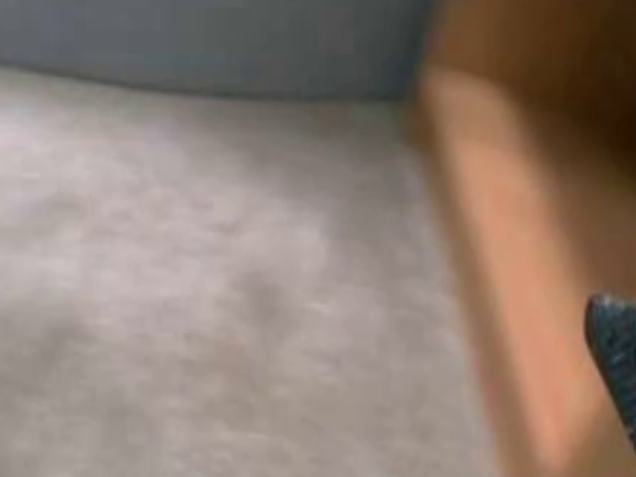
Question: Guess how far the spot at pixel (489, 150) is from the lens. Answer in centimetres. Reply in plain English.
Answer: The image puts the spot at pixel (489, 150) at a depth of 72.3cm.

Question: At what distance from the camera does the spot at pixel (345, 25) appear in centimetres? Reply in plain English.
Answer: In camera coordinates, the spot at pixel (345, 25) has a depth of 75.8cm.

Question: How much distance separates the camera from the spot at pixel (604, 151) in centimetres? Reply in plain English.
Answer: The spot at pixel (604, 151) has a depth from the camera of 77.4cm.

